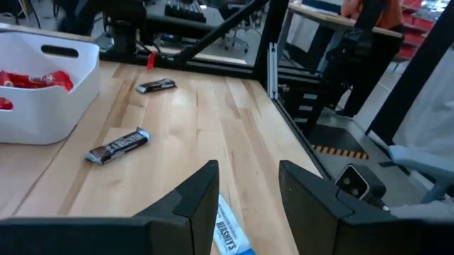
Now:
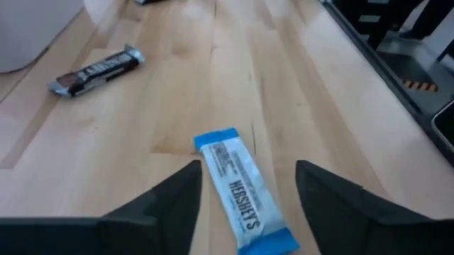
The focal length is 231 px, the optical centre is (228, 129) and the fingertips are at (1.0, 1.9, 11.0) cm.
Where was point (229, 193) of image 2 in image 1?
[216, 228]
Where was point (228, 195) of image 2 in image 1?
[216, 230]
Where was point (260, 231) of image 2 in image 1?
[236, 251]
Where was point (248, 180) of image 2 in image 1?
[228, 221]
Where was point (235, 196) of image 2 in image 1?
[220, 230]
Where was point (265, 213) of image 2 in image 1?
[239, 240]
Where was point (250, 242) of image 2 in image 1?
out of view
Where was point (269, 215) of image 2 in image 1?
[241, 241]
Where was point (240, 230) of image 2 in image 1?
[224, 251]
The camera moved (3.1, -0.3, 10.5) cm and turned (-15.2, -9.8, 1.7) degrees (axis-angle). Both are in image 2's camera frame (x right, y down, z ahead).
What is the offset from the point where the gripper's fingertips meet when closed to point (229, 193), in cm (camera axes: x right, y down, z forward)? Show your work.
In image 1: (216, 228)
Lens distortion: small, but the parallax is too slight for a reliable depth
Estimated depth ≈ 14.1 cm
Right of the camera = (x - centre x) * depth / focal length = (229 - 228) * 14.1 / 231 = 0.1 cm
Down from the camera = (y - centre y) * depth / focal length = (193 - 129) * 14.1 / 231 = 3.9 cm
Offset = (right, down, depth) - fingertips = (0.1, 3.9, 14.1) - (1.0, 1.9, 11.0) = (-0.9, 2.0, 3.1) cm
Is that point where the fingertips would close? no
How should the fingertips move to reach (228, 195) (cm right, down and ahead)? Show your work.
In image 1: (216, 230)
Lens distortion: small
Corrected for the turn = (216, 230) rotated by (15.2, 9.8, -1.7) degrees = (257, 163)
Disparity in y = 163 - 195 = -32 px
Pixels from centre = 163 - 129 = 34 px
Depth = (focal length * move down - pixels from centre * move ahead) / disparity = (231 * (-0.3) - 34 * 10.5) / (-32) = (-69.3 - 357) / (-32) = -426.3 / (-32) = 13.3 cm
Right of the camera = (x - centre x) * depth / focal length = (228 - 228) * 13.3 / 231 = 0.0 cm
Down from the camera = (y - centre y) * depth / focal length = (195 - 129) * 13.3 / 231 = 3.8 cm
Offset = (right, down, depth) - fingertips = (0.0, 3.8, 13.3) - (1.0, 1.9, 11.0) = (-1.0, 1.9, 2.3) cm
Is that point where the fingertips would close? no
